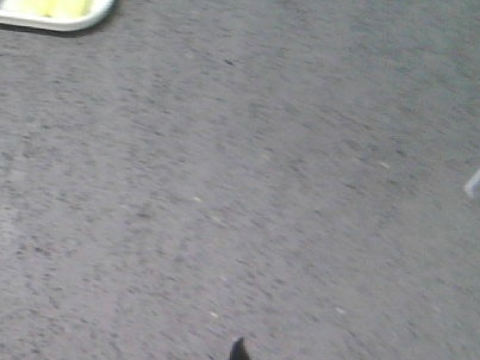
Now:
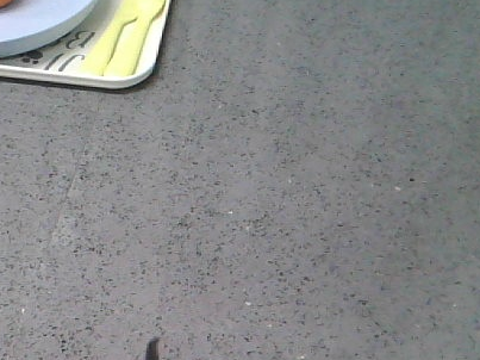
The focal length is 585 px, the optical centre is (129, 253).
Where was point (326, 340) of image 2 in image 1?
[298, 357]
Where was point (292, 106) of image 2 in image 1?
[271, 55]
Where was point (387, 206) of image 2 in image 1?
[373, 188]
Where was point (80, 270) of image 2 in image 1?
[24, 277]
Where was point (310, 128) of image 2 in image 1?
[291, 84]
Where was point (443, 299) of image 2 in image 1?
[428, 305]
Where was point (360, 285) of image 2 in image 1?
[338, 289]
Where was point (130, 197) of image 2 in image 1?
[82, 180]
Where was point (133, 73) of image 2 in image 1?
[87, 10]
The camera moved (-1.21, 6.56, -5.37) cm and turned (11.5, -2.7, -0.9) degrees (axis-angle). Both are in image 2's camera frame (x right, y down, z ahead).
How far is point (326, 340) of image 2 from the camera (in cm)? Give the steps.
Match in image 1: (298, 357)
Lens distortion: small
With the camera's turn undone = (298, 357) rotated by (-11.5, 2.7, 0.9) degrees = (337, 490)
Parallax in y = 490 - 340 = 150 px
Pixels from centre = 490 - 253 = 237 px
Depth = (focal length * move down - pixels from centre * move ahead) / parallax = (585 * 6.56 - 237 * (-5.37)) / 150 = (3837.6 - (-1272.69)) / 150 = 5110.29 / 150 = 34.1 cm
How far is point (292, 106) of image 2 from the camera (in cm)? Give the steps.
Match in image 1: (271, 55)
Lens distortion: small
With the camera's turn undone = (271, 55) rotated by (-11.5, 2.7, 0.9) degrees = (296, 180)
Parallax in y = 180 - 106 = 74 px
Pixels from centre = 180 - 253 = -73 px
Depth = (focal length * move down - pixels from centre * move ahead) / parallax = (585 * 6.56 - (-73) * (-5.37)) / 74 = (3837.6 - 392.01) / 74 = 3445.59 / 74 = 46.6 cm
